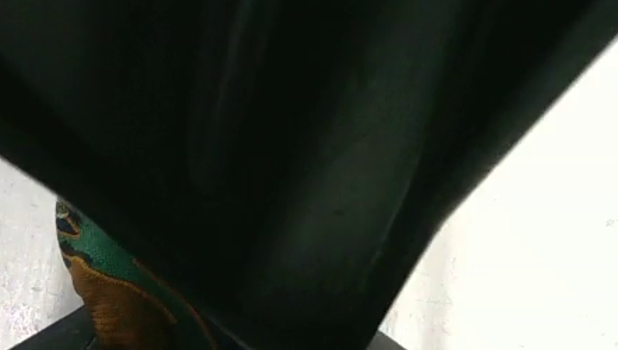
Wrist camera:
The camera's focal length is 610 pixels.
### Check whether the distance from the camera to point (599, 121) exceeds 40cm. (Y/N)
N

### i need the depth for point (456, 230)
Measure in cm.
about 18.0cm

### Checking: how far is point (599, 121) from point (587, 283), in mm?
about 51mm

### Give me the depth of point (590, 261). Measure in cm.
about 18.7cm

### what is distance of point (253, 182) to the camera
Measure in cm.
about 6.0cm

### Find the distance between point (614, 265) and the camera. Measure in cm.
about 18.9cm

